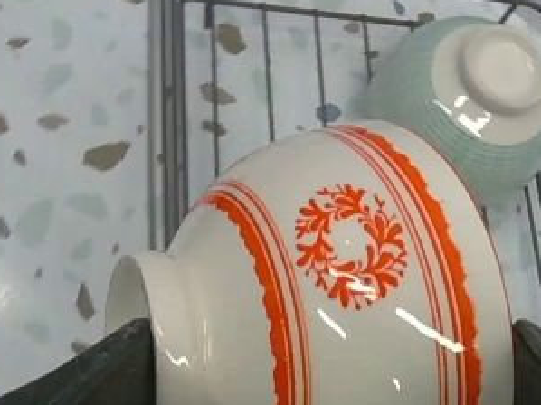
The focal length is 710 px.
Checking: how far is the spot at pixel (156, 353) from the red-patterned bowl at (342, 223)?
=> Around 1.6 in, point to point.
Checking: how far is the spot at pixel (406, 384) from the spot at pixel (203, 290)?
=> Around 1.6 in, point to point.
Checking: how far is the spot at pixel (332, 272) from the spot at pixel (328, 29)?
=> Around 13.3 in, point to point.
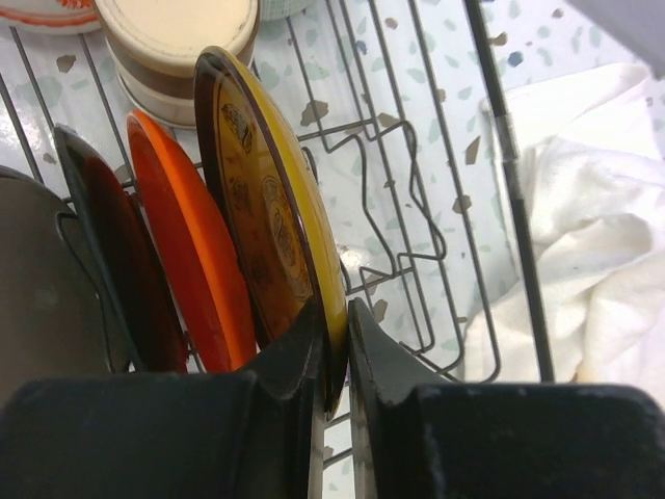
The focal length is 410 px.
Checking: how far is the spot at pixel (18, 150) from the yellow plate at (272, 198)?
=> Around 7.4 in, point to point.
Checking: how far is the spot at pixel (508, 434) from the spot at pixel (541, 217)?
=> Around 13.2 in, point to point.
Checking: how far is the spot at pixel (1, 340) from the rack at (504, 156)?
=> Around 9.2 in, point to point.
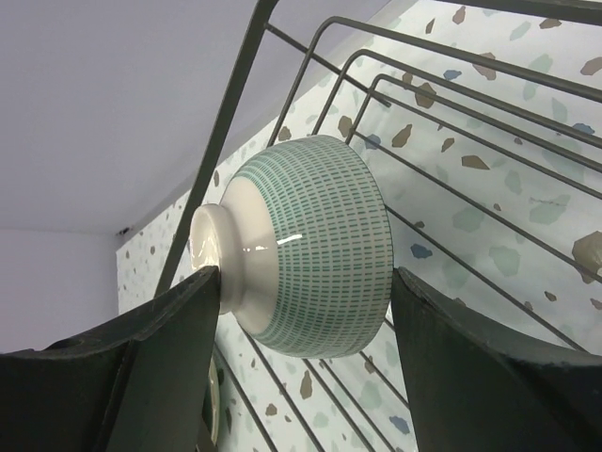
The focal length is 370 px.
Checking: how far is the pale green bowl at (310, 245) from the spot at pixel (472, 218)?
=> Around 5.4 in, point to point.
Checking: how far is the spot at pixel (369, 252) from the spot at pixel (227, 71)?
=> Around 10.6 in, point to point.
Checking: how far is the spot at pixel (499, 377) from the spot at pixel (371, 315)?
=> Around 3.0 in, point to point.
